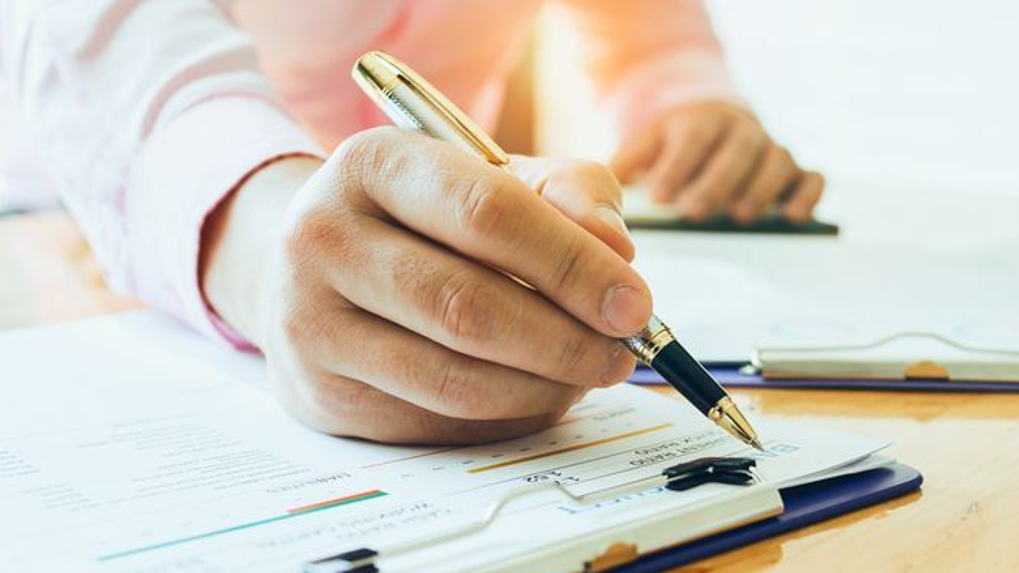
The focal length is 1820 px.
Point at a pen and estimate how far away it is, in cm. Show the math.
Pixel: (472, 138)
Edges: (365, 53), (762, 447)
Apparent size = √((762 - 365)² + (447 - 53)²) = 559 px
Actual size ≈ 15.1 cm
Depth = focal length × actual size / apparent size = 1820 × 15.1 / 559 = 49.2 cm
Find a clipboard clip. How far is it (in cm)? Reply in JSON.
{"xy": [614, 556], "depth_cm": 42.2}
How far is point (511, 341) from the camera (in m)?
0.46
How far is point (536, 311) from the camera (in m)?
0.47
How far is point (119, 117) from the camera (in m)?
0.60
